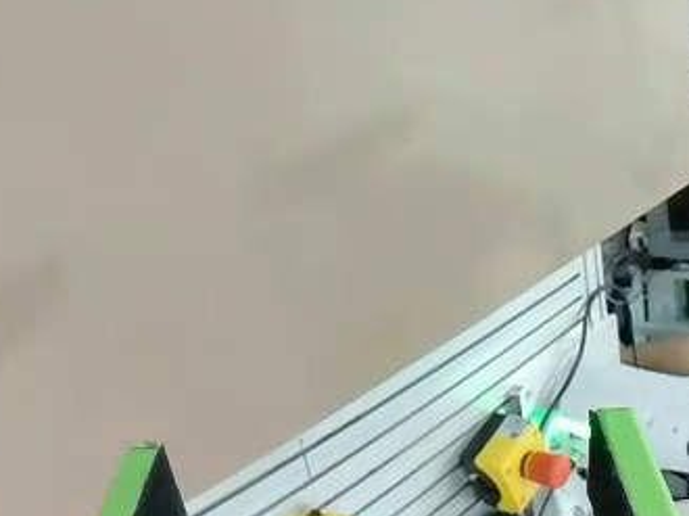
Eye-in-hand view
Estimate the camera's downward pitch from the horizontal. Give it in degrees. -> 46
